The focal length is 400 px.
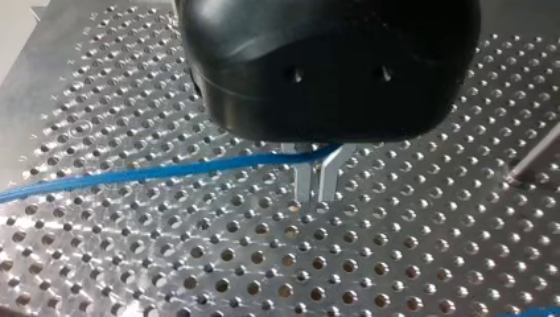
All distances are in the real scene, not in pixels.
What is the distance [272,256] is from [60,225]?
0.14 meters

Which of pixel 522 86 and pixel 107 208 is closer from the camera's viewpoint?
pixel 107 208

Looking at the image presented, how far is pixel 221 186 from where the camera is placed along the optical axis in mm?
289

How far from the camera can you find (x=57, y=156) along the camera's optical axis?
30.0cm

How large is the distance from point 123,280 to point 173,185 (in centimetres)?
7.1

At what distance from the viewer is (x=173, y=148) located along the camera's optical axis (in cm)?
30.5

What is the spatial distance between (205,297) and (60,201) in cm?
12.5

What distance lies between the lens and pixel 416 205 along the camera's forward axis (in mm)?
285

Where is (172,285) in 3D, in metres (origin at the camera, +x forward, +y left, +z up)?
(0.252, 0.069, -0.074)

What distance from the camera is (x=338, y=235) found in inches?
10.67

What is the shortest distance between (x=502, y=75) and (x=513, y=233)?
0.15 meters

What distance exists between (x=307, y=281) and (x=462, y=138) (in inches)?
6.59

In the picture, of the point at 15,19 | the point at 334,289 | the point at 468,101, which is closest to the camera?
the point at 334,289

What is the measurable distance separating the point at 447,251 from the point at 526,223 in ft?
0.21

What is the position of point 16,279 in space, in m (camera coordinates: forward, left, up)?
(0.253, 0.168, -0.071)

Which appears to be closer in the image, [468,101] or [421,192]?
[421,192]

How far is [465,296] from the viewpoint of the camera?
0.828 feet

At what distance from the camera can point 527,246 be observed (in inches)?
10.60

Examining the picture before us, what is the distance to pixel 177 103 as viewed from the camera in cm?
32.8

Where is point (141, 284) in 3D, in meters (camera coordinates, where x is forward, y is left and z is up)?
(0.253, 0.089, -0.073)

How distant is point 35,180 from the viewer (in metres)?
0.29

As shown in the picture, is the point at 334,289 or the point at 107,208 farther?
the point at 107,208

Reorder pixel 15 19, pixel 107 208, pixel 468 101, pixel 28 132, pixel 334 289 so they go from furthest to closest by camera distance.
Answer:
pixel 15 19
pixel 468 101
pixel 28 132
pixel 107 208
pixel 334 289
